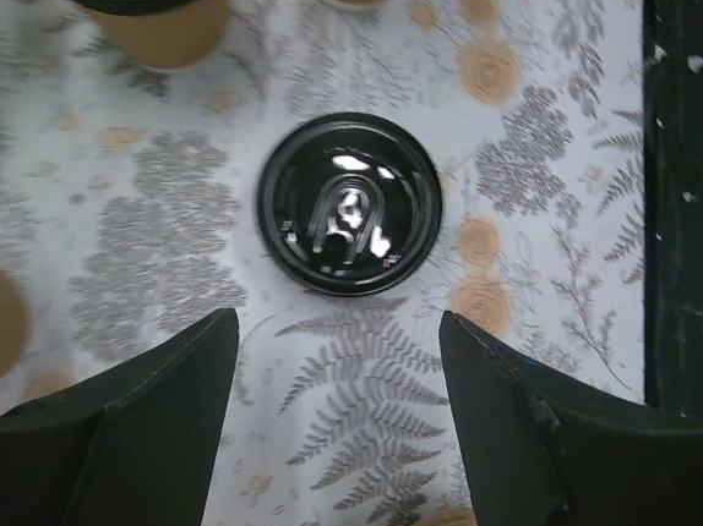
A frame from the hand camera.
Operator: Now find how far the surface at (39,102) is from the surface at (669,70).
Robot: 39 centimeters.
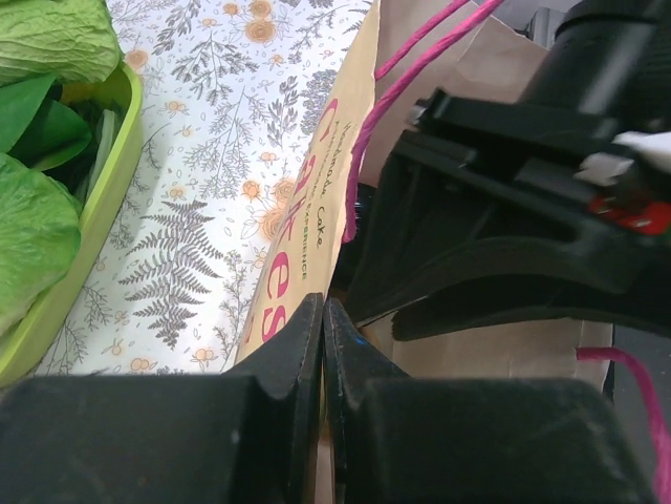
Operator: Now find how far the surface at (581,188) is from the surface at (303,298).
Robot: 9 centimeters.
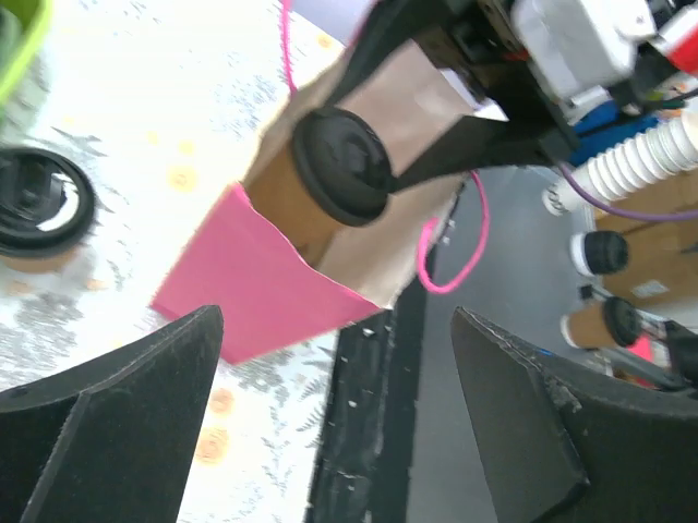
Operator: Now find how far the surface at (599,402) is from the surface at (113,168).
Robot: 49 centimeters.
